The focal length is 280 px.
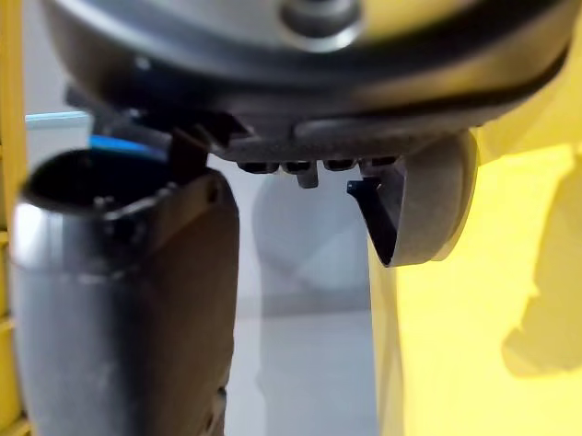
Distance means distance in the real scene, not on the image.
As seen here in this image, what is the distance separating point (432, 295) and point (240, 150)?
0.749 feet

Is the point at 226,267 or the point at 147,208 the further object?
the point at 226,267

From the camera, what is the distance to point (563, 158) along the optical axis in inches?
4.14

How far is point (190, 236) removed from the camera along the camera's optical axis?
0.056m

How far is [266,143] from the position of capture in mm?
70

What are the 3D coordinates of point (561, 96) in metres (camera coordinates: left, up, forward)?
(-0.107, 0.048, 0.104)

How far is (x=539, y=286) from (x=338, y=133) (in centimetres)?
12.7

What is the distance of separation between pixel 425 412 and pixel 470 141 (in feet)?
0.939

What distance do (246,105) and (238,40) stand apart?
0.011 metres

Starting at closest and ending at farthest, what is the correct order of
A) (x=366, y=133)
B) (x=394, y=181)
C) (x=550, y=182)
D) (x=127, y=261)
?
1. (x=127, y=261)
2. (x=366, y=133)
3. (x=550, y=182)
4. (x=394, y=181)

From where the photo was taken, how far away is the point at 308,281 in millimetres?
694

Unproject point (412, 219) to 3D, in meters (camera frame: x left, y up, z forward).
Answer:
(-0.060, -0.001, 0.135)

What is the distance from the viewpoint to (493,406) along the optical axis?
15.7 cm

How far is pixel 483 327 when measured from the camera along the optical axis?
16.3 cm

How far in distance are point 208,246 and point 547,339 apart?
15.1 centimetres

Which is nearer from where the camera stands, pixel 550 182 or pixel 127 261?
pixel 127 261

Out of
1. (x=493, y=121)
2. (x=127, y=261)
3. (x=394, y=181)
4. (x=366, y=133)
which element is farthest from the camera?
(x=394, y=181)

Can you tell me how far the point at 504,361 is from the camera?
0.146 metres

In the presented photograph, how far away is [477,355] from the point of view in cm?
17.2

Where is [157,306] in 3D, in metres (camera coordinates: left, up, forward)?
(0.023, -0.015, 0.047)

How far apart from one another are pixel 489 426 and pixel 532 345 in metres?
0.078

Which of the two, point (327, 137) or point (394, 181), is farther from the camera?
point (394, 181)

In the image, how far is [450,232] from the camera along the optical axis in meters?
0.148
